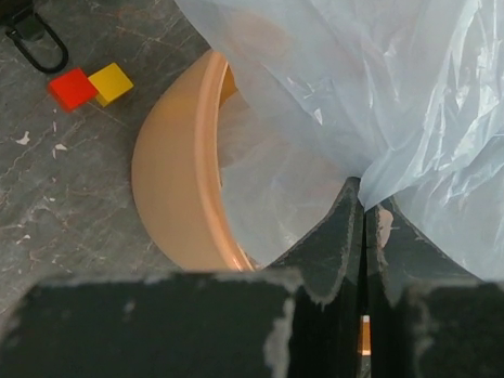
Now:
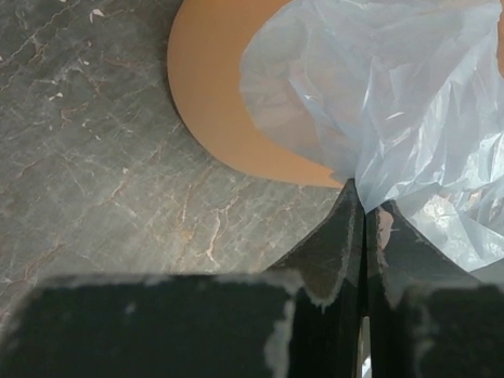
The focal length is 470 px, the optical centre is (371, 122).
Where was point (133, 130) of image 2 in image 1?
[106, 256]
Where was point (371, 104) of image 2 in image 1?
moved
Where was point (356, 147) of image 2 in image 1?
moved
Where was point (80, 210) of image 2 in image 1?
hidden
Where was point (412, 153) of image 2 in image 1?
moved
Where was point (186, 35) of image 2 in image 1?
[141, 165]
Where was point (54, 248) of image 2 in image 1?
out of view
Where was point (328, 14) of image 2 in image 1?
moved
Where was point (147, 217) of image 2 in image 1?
hidden
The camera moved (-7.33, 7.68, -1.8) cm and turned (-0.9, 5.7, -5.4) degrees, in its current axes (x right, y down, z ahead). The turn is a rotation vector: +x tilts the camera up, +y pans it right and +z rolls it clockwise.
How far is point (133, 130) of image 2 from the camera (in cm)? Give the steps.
In image 1: (106, 256)
Lens distortion: small
Corrected for the turn = (106, 256) rotated by (0.9, -5.7, 5.4) degrees = (30, 227)
Shift in x = 30 - 133 = -103 px
Pixels from centre = 30 - 371 = -341 px
Depth = (focal length * move right - pixels from centre * move ahead) / shift = (470 * (-7.33) - (-341) * (-1.8)) / (-103) = (-3445.1 - 613.8) / (-103) = -4058.9 / (-103) = 39.4 cm
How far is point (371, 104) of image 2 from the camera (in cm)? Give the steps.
In image 1: it moved, so can't triangulate
Depth ≈ 13.7 cm
